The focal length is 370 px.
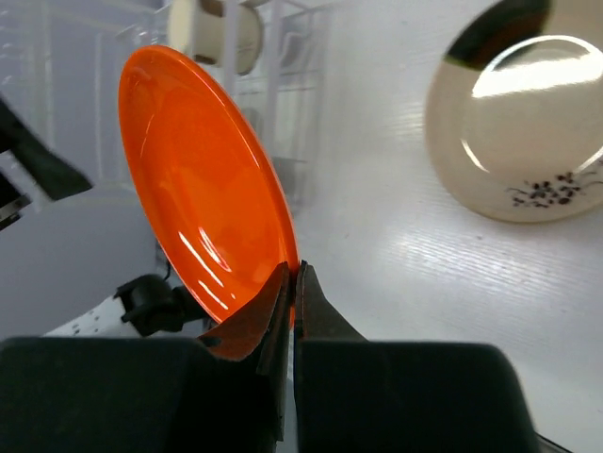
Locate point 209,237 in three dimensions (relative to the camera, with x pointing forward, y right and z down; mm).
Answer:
(221, -59, 8)

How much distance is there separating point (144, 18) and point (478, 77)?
0.747m

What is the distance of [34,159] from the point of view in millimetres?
289

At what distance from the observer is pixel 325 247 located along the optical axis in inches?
17.25

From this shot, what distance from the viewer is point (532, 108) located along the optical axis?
25.7 cm

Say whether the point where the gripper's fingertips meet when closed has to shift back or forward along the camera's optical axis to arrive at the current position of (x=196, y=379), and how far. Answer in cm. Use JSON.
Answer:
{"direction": "back", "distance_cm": 11.4}

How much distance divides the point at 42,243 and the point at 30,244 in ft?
0.064

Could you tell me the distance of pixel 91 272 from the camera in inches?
30.94

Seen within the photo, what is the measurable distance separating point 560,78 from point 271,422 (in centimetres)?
28.0

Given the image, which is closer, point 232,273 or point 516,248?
point 232,273

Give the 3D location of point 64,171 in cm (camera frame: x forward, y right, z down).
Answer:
(28.3, -18.9, -4.1)

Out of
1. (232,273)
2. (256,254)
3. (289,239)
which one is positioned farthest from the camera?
(232,273)

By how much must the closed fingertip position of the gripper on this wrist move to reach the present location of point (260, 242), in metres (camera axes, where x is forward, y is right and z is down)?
(0.040, -0.019, -0.010)

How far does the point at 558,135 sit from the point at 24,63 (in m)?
0.823

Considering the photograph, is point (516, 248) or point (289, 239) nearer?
point (289, 239)

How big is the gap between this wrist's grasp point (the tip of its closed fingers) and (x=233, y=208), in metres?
0.063

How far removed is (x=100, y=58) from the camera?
2.390 feet

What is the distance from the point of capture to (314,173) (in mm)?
443

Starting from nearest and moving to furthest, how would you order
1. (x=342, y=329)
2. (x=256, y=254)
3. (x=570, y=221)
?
(x=342, y=329)
(x=256, y=254)
(x=570, y=221)

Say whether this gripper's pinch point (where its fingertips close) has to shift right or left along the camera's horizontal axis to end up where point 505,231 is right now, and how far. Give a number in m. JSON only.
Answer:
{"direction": "right", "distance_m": 0.156}

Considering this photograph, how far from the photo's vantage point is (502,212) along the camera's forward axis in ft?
0.877

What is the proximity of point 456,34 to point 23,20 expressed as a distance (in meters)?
0.741

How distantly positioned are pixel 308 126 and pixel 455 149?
7.64 inches

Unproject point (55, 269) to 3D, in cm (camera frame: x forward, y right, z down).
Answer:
(74.0, -51.3, 9.0)

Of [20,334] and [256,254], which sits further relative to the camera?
[20,334]

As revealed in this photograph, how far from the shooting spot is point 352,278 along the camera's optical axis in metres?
0.408

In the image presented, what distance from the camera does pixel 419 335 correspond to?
0.347m
